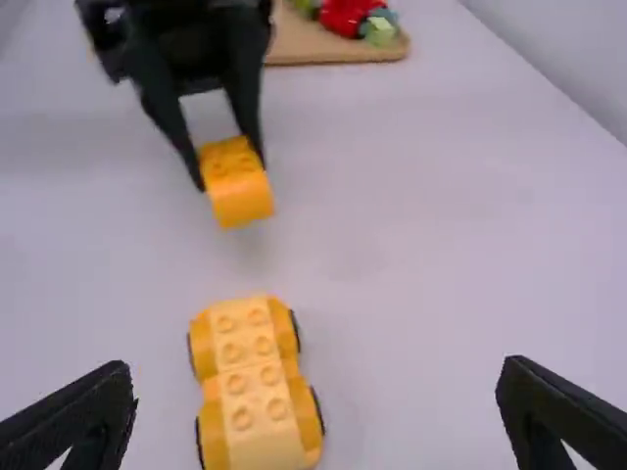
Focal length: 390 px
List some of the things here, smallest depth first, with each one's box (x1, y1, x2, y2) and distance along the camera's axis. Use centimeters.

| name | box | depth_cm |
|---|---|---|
| yellow toy car | [188, 296, 324, 470] | 17.8 |
| green toy block | [365, 17, 398, 47] | 45.8 |
| wooden board | [266, 0, 410, 66] | 48.4 |

